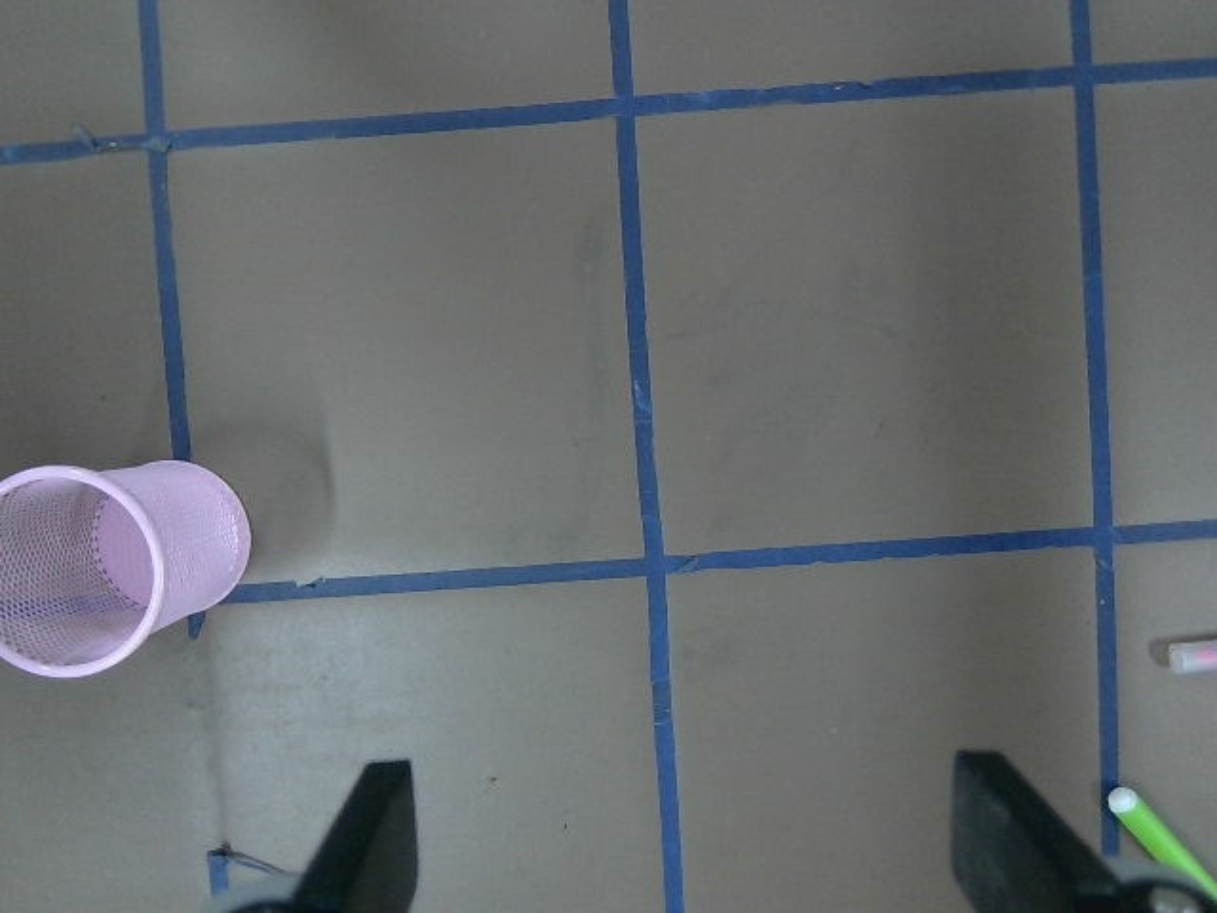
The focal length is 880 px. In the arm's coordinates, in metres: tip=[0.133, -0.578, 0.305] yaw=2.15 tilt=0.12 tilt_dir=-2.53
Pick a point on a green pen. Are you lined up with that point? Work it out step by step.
Green pen: at (1134, 813)
Where the gripper would land: (640, 568)
Error right in the picture ≈ 0.256 m
Error up in the picture ≈ -0.134 m
Picture right, in the arm's axes = (cos(yaw), sin(yaw)) = (cos(2.15), sin(2.15)) = (-0.547, 0.837)
Picture up, in the arm's axes = (-sin(yaw), cos(yaw)) = (-0.837, -0.547)
Move = error right × picture right + error up × picture up = 0.256 × (-0.547, 0.837) + (-0.134) × (-0.837, -0.547) = (-0.028, 0.288) m
Goal = tip + move = (0.133, -0.578) + (-0.028, 0.288) = (0.105, -0.290) m
Length of the move = √((-0.028)² + 0.288²) = 0.289 m
Lined up (within 0.02 m)? 0.289 ≥ 0.02, so no
